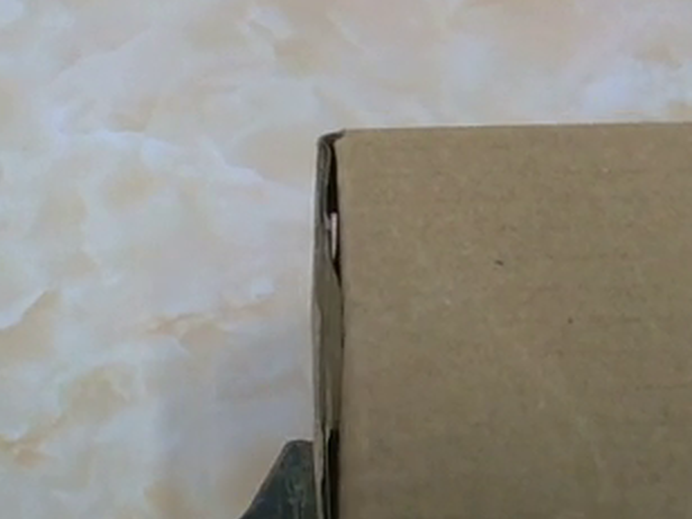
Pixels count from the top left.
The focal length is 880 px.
(1) How much distance separates the camera from pixel <502, 234>?
Solution: 4.7 inches
(2) Please report the distance between the lens and pixel <12, 3>.
Solution: 10.0 inches
(3) what depth is pixel <147, 169> at
Solution: 8.8 inches
(4) Seen from the camera, which is farther off, pixel <679, 7> or pixel <156, 299>?
Solution: pixel <679, 7>
(5) For this image, is pixel <266, 113> less than 7 inches away from the camera? (Y/N)
Solution: N
(6) What's the range from the camera to pixel <284, 106>?
Solution: 9.2 inches
